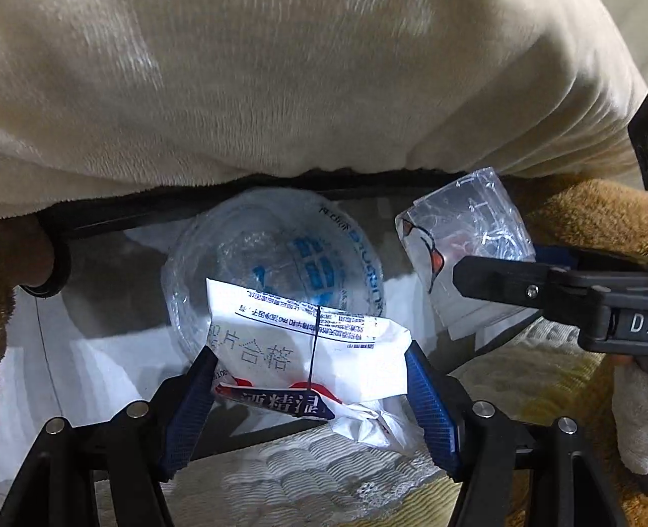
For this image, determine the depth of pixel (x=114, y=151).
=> Close to 10.1 centimeters.
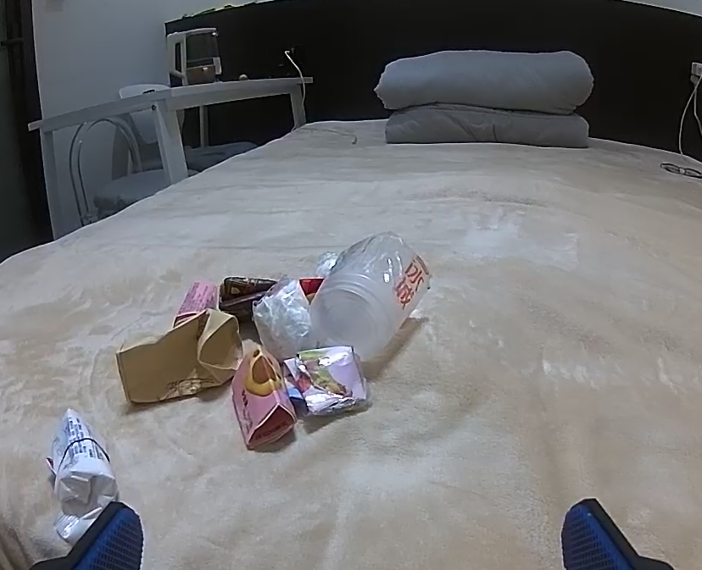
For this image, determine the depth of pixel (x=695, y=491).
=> Close to 24.3 centimeters.
